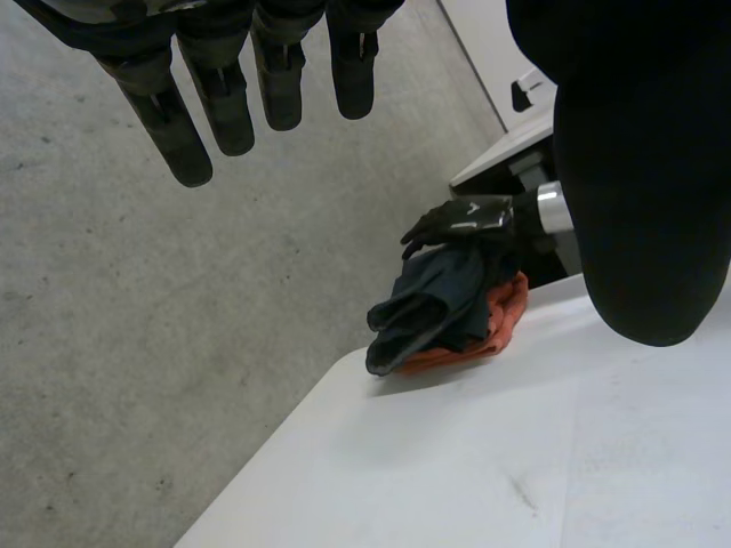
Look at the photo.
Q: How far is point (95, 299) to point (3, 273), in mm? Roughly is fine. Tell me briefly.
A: 112 mm
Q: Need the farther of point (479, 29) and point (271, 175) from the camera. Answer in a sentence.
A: I think point (479, 29).
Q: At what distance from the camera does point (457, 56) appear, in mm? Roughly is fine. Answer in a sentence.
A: It's roughly 2397 mm from the lens.
